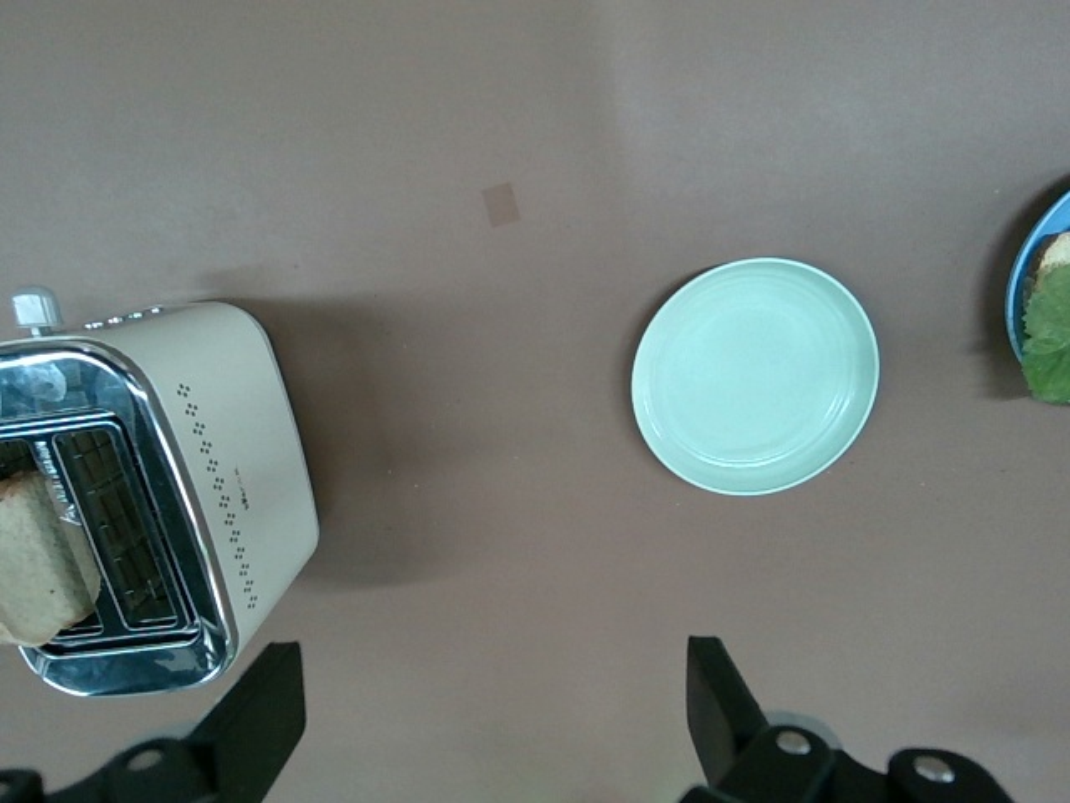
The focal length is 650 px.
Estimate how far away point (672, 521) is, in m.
0.59
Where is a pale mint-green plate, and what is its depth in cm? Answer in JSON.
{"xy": [756, 372], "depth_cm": 53.7}
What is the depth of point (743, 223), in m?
0.51
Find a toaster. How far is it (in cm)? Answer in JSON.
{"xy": [154, 419], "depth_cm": 38.3}
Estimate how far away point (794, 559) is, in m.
0.59
